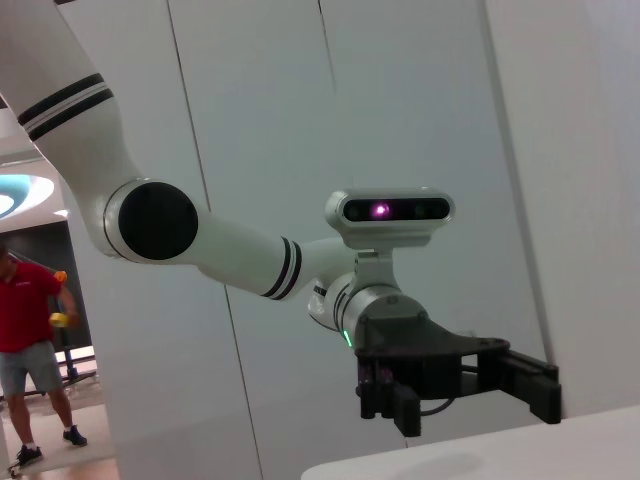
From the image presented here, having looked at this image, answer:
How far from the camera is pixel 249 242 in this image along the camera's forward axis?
1.859ft

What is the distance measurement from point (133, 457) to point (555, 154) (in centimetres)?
121.9

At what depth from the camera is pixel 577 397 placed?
1.366 meters

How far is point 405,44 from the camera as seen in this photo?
4.789 ft

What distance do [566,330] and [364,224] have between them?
3.314 feet

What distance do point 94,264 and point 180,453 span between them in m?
0.518

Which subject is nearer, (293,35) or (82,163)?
(82,163)

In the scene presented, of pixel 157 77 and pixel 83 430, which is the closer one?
pixel 157 77

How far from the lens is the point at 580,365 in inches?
52.07

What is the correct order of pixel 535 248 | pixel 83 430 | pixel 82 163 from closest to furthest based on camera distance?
pixel 82 163, pixel 535 248, pixel 83 430

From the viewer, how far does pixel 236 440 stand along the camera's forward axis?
150.7 cm

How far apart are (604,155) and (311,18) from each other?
0.775 m

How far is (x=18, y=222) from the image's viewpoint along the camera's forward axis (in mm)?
4672

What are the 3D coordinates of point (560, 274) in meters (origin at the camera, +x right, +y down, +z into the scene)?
(0.505, 0.070, 1.318)

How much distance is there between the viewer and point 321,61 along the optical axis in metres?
1.482

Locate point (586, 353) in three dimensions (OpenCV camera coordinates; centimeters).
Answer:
(54.5, 23.4, 128.3)

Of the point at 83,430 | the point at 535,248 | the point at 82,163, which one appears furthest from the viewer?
the point at 83,430

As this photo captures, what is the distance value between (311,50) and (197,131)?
34.4 centimetres

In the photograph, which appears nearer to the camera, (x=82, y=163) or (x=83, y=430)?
(x=82, y=163)

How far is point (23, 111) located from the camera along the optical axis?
0.485 m

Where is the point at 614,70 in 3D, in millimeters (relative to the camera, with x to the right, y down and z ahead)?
(454, -271, 965)

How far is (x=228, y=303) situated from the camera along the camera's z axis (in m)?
1.510

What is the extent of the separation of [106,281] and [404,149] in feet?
2.656
